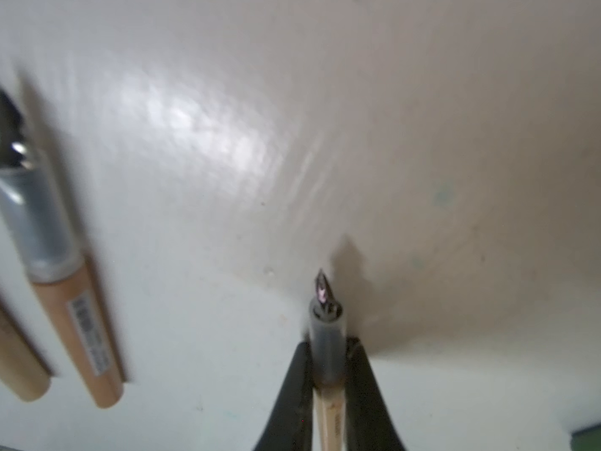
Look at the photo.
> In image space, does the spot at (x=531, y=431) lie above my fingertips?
No.
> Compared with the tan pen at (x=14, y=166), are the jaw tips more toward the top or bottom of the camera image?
Bottom.
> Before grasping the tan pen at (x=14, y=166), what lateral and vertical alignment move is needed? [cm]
Left by 6.4cm; up by 6.6cm.
